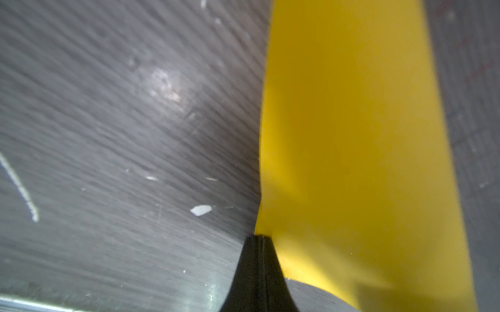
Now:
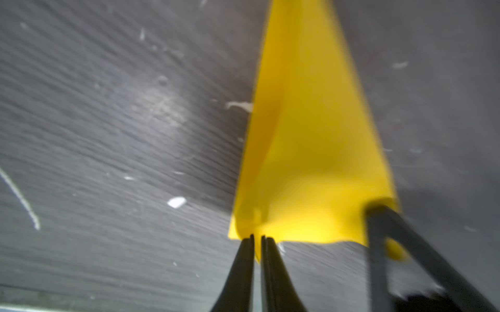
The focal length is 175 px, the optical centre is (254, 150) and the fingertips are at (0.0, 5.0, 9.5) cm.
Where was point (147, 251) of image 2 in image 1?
[156, 256]
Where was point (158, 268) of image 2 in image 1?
[165, 273]
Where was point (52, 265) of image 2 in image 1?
[49, 259]
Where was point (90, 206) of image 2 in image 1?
[100, 204]
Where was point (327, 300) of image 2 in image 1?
out of view
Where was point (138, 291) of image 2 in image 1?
[139, 293]
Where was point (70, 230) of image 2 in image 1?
[74, 226]
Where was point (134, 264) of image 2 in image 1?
[139, 267]
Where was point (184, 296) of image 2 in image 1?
[186, 302]
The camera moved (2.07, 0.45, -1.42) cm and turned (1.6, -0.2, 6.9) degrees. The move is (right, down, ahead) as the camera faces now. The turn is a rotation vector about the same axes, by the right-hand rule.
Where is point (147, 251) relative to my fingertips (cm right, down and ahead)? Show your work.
Match in image 1: (156, 256)
Lens distortion: small
Corrected for the turn = (156, 256) rotated by (-1.6, 0.2, -6.9) degrees = (169, 274)
Parallax in y = 274 - 251 = 23 px
Pixels from centre = 274 - 150 = 124 px
Depth = (focal length × move down - pixels from centre × move ahead) / parallax = (175 × 0.45 - 124 × (-1.42)) / 23 = (78.75 - (-176.08)) / 23 = 254.83 / 23 = 11.1 cm
Right of the camera ≈ -6.8 cm
Down from the camera ≈ 6.1 cm
Offset = (right, down, depth) - fingertips = (-6.8, 6.1, 11.1) - (0.0, 5.0, 9.5) = (-6.8, 1.1, 1.6) cm
Is that point where the fingertips would close? no
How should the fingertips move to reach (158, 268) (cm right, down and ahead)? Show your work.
Match in image 1: (165, 273)
Lens distortion: small
Corrected for the turn = (165, 273) rotated by (-1.6, 0.2, -6.9) degrees = (180, 290)
Parallax in x = 180 - 158 = 22 px
Pixels from centre = 180 - 254 = -74 px
Depth = (focal length × move right - pixels from centre × move ahead) / parallax = (175 × 2.07 - (-74) × (-1.42)) / 22 = (362.25 - 105.08) / 22 = 257.17 / 22 = 11.7 cm
Right of the camera ≈ -6.4 cm
Down from the camera ≈ 7.4 cm
Offset = (right, down, depth) - fingertips = (-6.4, 7.4, 11.7) - (0.0, 5.0, 9.5) = (-6.4, 2.4, 2.2) cm
Is that point where the fingertips would close? no
